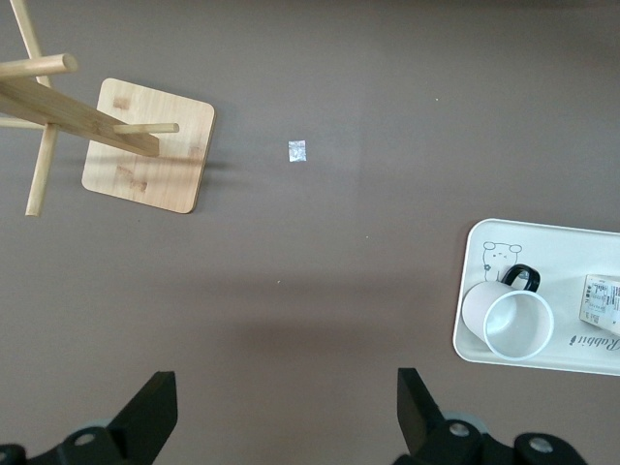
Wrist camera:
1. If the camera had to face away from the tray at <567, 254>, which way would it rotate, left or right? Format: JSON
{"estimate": "left"}
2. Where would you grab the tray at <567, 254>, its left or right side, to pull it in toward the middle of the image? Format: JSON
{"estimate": "left"}
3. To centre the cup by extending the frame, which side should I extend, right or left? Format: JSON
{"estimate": "right"}
